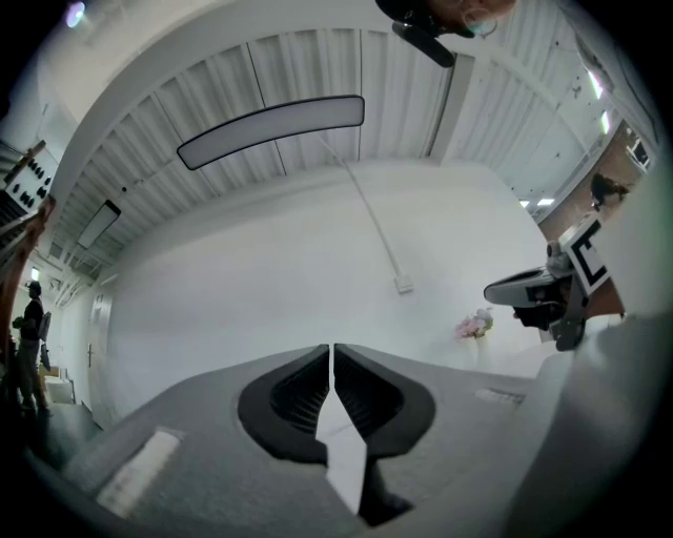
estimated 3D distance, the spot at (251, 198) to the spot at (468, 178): 2.27 meters.
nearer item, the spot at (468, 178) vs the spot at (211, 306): The spot at (211, 306).
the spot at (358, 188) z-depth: 1.24 meters.
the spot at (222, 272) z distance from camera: 0.98 meters.
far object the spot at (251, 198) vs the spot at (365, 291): The spot at (251, 198).
